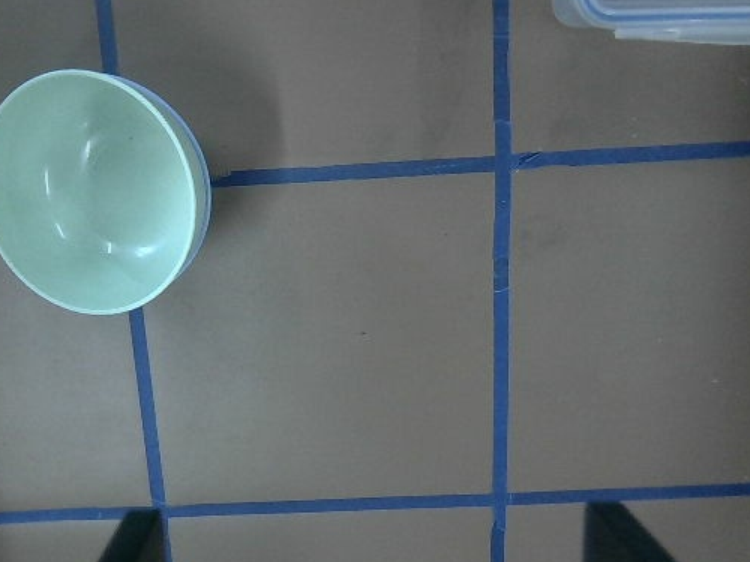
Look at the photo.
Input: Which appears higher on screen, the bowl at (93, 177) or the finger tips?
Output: the bowl at (93, 177)
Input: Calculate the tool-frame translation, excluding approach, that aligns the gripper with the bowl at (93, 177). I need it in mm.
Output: left: 157 mm and up: 85 mm
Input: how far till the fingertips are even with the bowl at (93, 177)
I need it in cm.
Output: roughly 29.8 cm
